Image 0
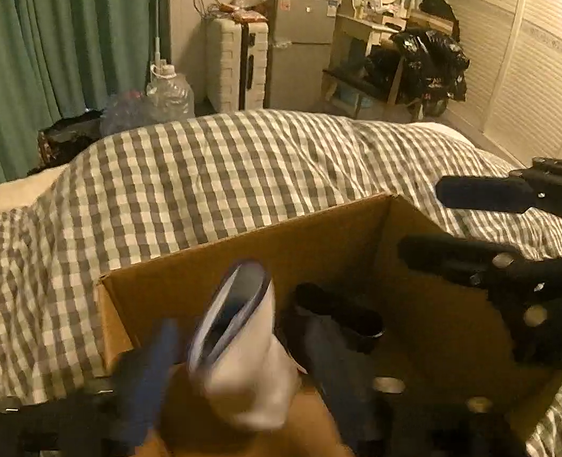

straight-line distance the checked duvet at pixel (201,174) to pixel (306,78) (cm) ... 180
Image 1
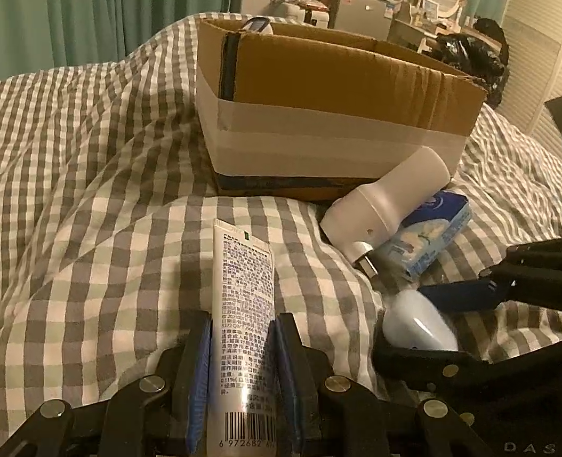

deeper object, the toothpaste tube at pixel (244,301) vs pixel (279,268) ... pixel (279,268)
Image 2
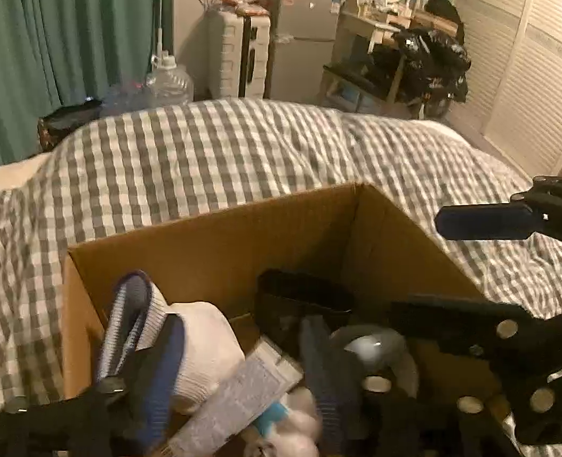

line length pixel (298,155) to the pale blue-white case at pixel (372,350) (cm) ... 24
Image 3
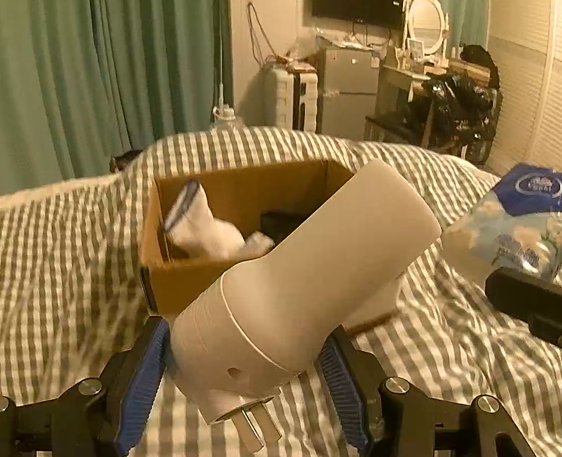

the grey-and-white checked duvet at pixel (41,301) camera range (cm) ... 34
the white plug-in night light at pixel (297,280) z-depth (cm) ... 9
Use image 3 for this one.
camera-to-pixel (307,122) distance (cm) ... 197
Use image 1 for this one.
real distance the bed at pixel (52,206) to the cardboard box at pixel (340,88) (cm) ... 22
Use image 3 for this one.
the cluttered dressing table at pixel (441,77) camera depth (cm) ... 136
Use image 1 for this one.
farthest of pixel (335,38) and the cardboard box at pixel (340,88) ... pixel (335,38)
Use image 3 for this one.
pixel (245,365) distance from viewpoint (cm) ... 9
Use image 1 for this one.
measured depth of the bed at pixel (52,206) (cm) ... 21
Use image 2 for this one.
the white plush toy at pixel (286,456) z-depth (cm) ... 14
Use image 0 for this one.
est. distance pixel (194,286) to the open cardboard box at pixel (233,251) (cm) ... 3
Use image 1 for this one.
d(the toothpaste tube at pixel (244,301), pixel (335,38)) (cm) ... 33
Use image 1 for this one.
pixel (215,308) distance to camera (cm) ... 11
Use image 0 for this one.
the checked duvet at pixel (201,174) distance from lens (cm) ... 30
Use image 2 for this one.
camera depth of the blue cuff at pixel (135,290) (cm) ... 15
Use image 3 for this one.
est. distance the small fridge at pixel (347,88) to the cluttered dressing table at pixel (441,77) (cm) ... 70
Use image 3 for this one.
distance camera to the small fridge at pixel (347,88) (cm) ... 194
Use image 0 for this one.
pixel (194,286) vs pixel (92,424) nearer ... pixel (92,424)
